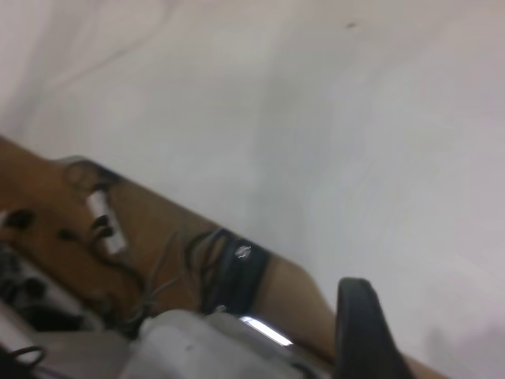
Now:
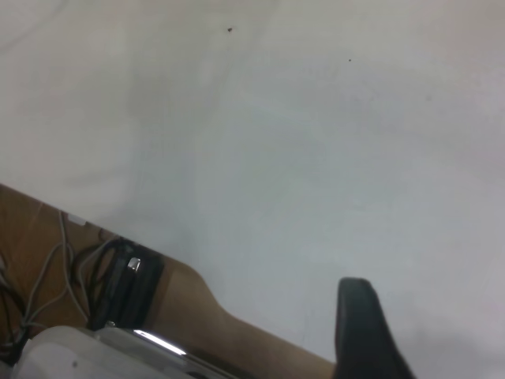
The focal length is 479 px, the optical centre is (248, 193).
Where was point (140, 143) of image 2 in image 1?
[252, 147]
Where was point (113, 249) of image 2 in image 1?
[224, 237]
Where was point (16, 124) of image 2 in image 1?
[141, 128]
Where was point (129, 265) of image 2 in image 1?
[238, 253]
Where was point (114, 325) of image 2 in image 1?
[224, 309]
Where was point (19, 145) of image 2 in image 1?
[144, 148]
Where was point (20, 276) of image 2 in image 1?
[142, 258]
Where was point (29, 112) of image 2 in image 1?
[153, 117]
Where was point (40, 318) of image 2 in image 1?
[158, 297]
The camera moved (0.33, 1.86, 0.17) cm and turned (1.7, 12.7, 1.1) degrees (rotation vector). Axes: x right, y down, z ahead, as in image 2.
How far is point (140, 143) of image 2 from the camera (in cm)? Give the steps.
In image 1: (252, 147)
Lens distortion: small
Corrected for the turn = (252, 147) rotated by (-1.7, -12.7, -1.1) degrees = (144, 161)
Disparity in y = 161 − 143 = 18 px
Pixels from centre = 161 − 193 = -32 px
Depth = (focal length × move down − pixels from centre × move ahead) ÷ disparity = (479 × 1.86 − (-32) × 0.17) ÷ 18 = (890.94 − (-5.44)) ÷ 18 = 896.38 ÷ 18 = 49.8 cm
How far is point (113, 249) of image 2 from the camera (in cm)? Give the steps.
In image 1: (224, 237)
Lens distortion: small
Corrected for the turn = (224, 237) rotated by (-1.7, -12.7, -1.1) degrees = (115, 255)
Disparity in y = 255 − 249 = 6 px, too small to triangulate
Depth by eye ≈ 148.7 cm
